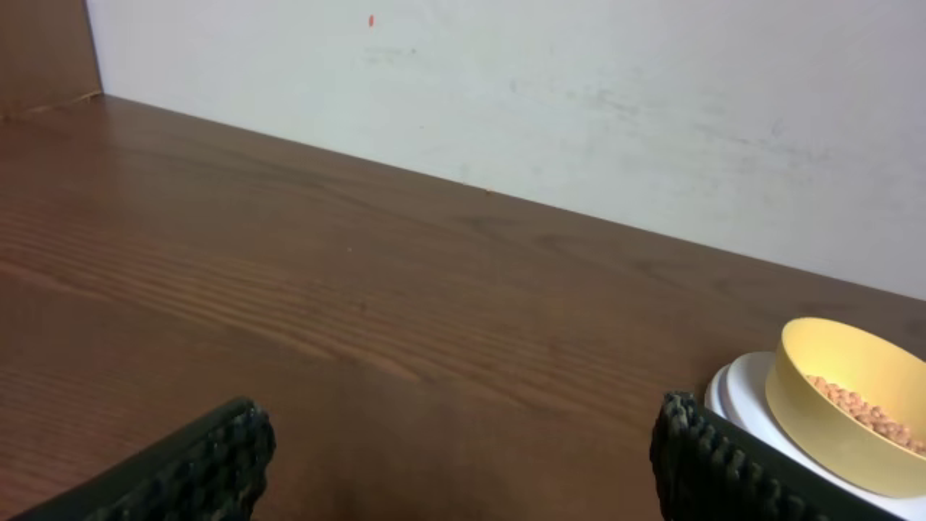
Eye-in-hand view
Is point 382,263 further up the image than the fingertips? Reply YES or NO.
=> YES.
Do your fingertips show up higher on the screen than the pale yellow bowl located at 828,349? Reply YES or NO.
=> NO.
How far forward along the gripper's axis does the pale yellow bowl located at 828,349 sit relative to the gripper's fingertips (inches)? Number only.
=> 8.0
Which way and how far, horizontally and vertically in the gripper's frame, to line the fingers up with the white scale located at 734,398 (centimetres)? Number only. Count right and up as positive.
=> [17.9, -14.9]
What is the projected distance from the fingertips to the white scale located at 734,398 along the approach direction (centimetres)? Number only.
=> 17.1
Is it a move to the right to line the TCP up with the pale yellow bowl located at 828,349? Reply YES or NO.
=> YES.
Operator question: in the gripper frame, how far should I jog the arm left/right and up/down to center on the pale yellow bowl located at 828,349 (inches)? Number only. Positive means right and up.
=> [10.2, -5.2]
